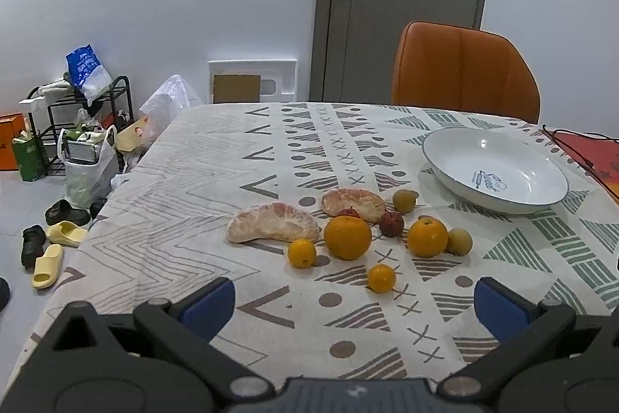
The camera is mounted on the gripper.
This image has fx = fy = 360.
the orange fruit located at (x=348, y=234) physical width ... 43 millimeters
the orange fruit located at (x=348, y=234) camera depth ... 317 millimeters
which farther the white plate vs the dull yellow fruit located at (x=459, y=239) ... the white plate
